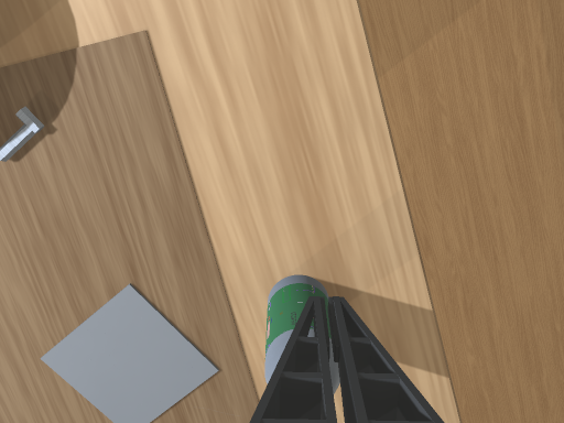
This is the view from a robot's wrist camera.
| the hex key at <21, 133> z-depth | 371 mm |
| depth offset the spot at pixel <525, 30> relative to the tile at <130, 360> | 743 mm |
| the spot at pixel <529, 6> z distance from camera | 1162 mm |
